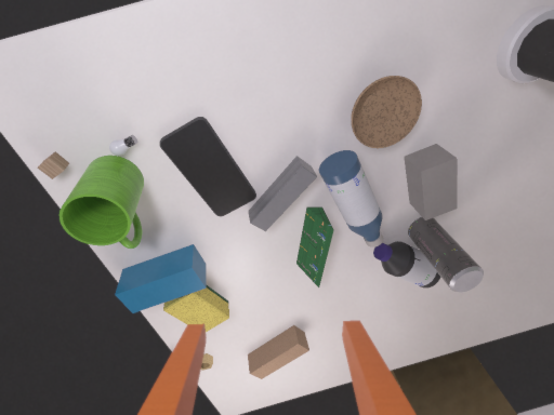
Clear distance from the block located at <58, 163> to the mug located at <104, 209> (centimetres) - 2.0 centimeters
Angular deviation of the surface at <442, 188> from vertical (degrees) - 90 deg
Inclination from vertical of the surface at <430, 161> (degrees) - 1 deg
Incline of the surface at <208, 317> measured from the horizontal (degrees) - 0 deg
